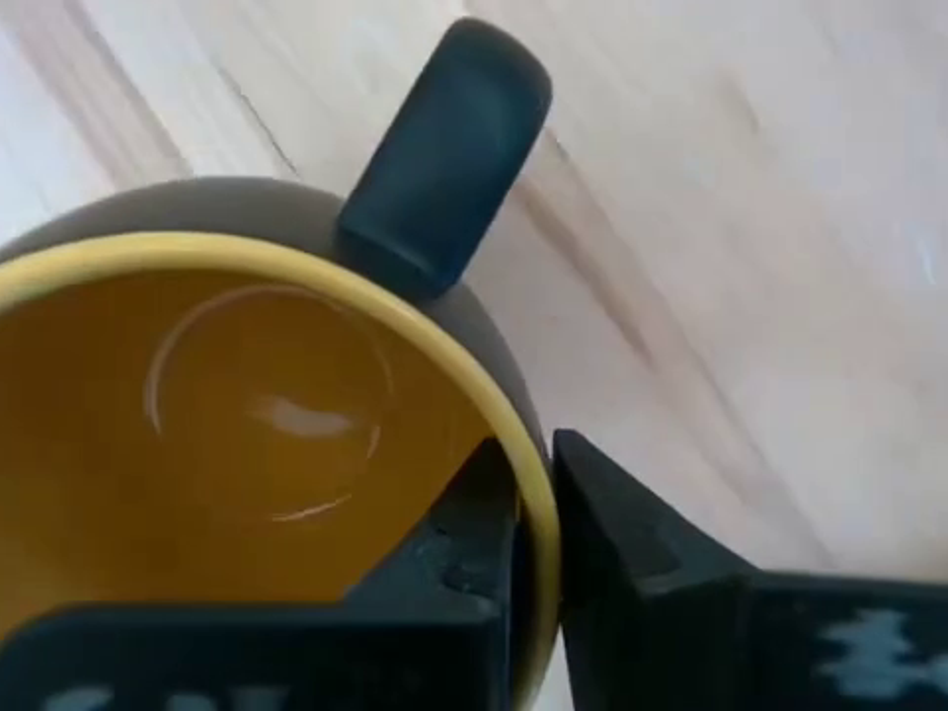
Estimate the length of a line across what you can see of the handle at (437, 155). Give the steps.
True size ≈ 1.7 cm
Opposite edges: (390, 128), (505, 194)
Size in the image = √((505 − 390)² + (194 − 128)²) = 133 px
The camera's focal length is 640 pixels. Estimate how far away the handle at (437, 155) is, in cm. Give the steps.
Distance = focal length × true size ÷ size in the image = 640 × 1.7 ÷ 133 = 8.2 cm
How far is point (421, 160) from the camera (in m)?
0.083
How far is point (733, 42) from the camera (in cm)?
17.1
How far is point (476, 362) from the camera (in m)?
0.072
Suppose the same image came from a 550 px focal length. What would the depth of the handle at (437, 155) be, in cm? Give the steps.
Distance = focal length × true size ÷ size in the image = 550 × 1.7 ÷ 133 = 7.0 cm
